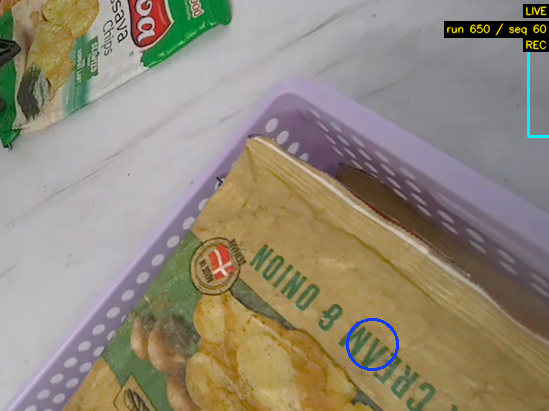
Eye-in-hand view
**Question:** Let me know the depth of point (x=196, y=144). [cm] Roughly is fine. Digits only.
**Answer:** 45

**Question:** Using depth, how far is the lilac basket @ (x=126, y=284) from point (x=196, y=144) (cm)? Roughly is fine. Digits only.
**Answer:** 15

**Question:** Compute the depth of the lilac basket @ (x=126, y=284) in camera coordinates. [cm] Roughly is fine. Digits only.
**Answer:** 33

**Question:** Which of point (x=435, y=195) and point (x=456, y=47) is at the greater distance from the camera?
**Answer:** point (x=456, y=47)

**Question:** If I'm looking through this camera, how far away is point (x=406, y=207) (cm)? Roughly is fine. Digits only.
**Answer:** 35

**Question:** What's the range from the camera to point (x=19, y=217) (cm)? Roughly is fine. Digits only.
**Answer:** 51

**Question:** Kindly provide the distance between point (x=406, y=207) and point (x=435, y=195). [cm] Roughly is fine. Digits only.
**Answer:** 4

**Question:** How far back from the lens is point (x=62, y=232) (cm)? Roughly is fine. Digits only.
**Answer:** 48

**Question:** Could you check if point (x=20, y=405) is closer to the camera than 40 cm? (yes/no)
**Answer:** yes

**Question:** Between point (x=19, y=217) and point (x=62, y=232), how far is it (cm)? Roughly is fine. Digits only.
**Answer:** 7

